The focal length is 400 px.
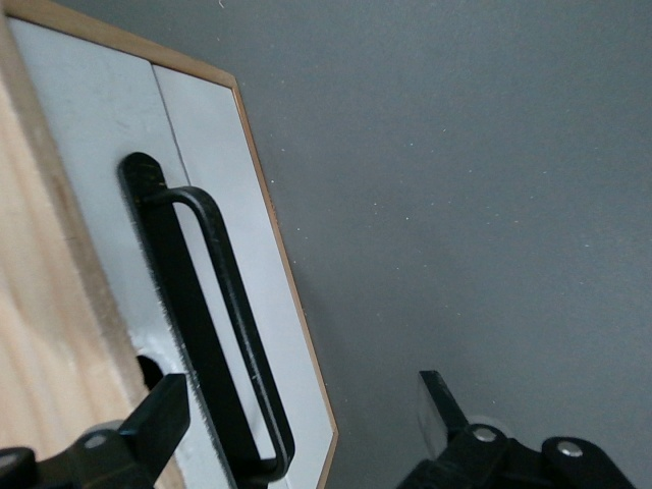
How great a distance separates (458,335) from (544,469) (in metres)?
0.256

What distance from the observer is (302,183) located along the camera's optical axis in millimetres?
342

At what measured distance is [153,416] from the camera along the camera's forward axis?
0.122 m

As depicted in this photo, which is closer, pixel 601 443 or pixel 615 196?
pixel 615 196

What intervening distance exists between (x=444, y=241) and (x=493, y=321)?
81 millimetres

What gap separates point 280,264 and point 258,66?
0.167 metres

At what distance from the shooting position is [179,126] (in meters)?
0.235

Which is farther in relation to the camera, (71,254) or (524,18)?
(524,18)

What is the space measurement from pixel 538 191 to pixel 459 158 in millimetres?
65

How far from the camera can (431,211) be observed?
1.065ft

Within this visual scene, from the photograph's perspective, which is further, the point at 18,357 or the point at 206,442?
the point at 206,442

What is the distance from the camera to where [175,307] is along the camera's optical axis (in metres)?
0.196

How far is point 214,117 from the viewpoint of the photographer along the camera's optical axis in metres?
0.283

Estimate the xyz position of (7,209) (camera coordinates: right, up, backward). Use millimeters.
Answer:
(-123, 15, -150)

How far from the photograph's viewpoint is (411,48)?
29.8 centimetres

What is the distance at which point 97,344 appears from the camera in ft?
0.514

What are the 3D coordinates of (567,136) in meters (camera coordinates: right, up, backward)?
(0.177, 0.084, -0.290)

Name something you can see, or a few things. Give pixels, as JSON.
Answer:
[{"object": "black bar handle", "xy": [219, 307]}]
